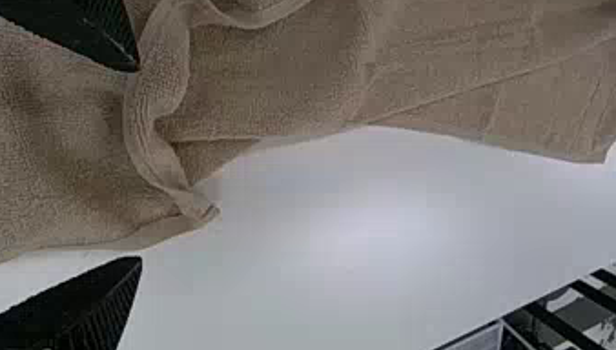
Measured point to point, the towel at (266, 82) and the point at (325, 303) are 21.7 cm apart.
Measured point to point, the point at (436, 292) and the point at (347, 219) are 16.5 cm apart.
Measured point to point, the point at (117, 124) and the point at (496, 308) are 48.2 cm apart.
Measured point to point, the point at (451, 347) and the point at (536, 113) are 175.1 cm apart.
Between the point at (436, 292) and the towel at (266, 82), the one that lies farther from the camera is the point at (436, 292).
